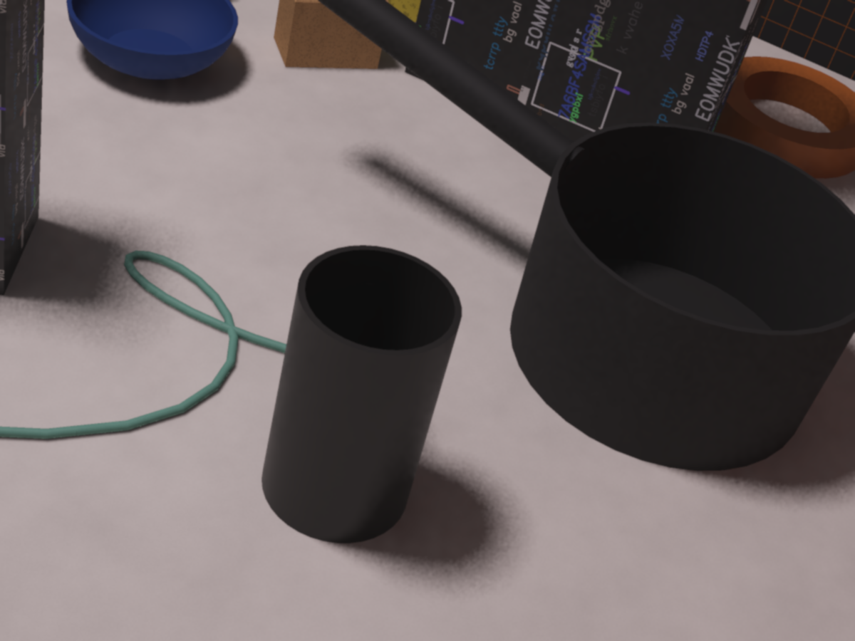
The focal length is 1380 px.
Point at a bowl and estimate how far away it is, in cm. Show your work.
Location: (154, 34)
Edges: (80, 39), (232, 39)
Apparent size = 232 - 80 = 152 px
Actual size: about 9.0 cm
Depth = focal length * actual size / apparent size = 1380 * 9.0 / 152 = 81.7 cm
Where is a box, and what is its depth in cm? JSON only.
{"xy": [320, 38], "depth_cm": 88.4}
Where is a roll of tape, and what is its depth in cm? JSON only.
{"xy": [801, 96], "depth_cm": 98.7}
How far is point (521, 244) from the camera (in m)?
0.800
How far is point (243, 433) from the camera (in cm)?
64.3
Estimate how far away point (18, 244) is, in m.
0.689
